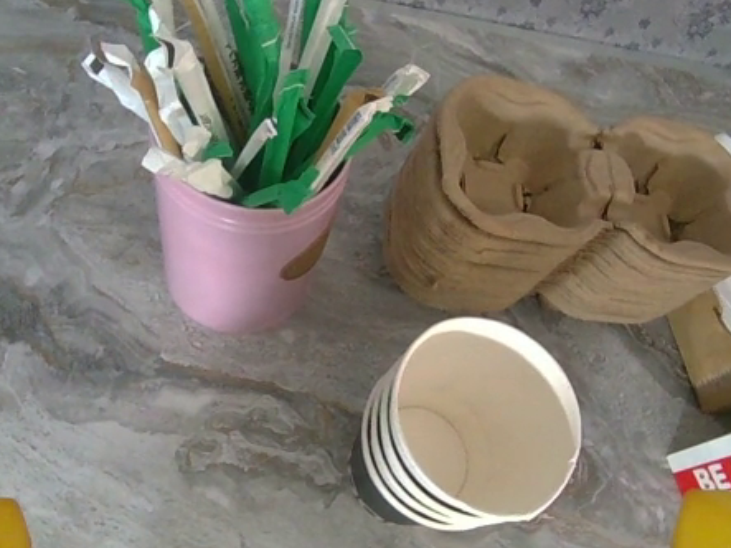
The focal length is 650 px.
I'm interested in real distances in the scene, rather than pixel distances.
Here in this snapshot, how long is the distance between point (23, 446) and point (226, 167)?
21.6cm

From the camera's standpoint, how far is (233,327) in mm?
433

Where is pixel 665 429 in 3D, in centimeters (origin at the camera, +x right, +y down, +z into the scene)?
(21.9, 11.4, 47.7)

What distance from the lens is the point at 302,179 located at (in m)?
0.281

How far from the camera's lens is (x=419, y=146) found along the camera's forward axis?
39.0 centimetres

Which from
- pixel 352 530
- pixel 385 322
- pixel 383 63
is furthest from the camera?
pixel 383 63

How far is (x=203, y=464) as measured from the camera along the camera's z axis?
0.397 metres

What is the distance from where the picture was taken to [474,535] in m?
0.412

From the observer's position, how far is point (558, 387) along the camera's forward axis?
300 millimetres

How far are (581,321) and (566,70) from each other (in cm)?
26.5

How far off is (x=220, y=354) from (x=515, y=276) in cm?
19.9

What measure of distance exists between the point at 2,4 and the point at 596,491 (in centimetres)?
59.8

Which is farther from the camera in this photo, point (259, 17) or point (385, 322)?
point (385, 322)

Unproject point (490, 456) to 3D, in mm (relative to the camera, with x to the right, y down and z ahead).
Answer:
(68, 99, 353)

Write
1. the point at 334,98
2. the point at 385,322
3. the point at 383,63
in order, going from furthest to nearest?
the point at 383,63 → the point at 385,322 → the point at 334,98

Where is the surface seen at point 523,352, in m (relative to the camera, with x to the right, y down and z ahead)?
(0.074, 0.037, 0.307)

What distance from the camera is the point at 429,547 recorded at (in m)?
0.404

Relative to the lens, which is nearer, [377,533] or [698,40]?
[377,533]

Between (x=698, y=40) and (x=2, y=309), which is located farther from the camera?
(x=698, y=40)

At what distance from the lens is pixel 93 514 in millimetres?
371

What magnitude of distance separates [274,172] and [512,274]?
0.528 feet

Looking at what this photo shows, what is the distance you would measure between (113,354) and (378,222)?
218 mm

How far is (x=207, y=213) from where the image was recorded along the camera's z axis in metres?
0.315
